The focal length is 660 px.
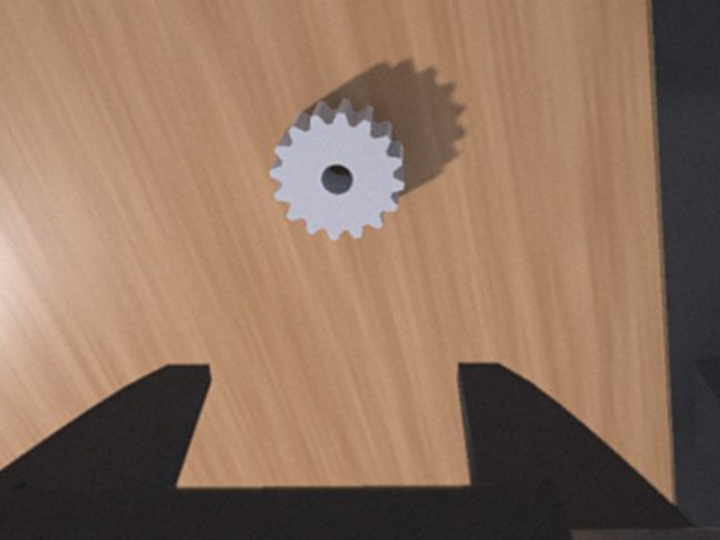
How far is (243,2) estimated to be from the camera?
0.575ft

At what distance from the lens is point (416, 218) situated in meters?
0.201

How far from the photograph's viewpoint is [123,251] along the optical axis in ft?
0.697

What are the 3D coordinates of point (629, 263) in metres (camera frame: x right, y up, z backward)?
(0.085, 0.002, -0.203)

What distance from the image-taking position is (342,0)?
0.569ft

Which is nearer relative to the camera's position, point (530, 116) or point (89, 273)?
point (530, 116)

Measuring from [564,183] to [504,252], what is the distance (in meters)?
0.028

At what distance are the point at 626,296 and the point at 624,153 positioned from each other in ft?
0.158

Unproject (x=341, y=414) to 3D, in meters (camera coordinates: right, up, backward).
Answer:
(-0.006, -0.052, -0.238)

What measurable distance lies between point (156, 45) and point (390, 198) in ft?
0.247

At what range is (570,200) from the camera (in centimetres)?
19.5

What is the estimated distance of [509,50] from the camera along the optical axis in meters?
0.176

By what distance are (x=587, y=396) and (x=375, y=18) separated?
0.474 ft

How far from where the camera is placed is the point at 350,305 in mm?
217

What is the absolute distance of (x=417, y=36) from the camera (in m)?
0.176

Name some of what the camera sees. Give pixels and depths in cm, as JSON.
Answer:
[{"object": "gear", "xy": [329, 188], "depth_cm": 18.5}]

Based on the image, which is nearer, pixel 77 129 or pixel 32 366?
pixel 77 129
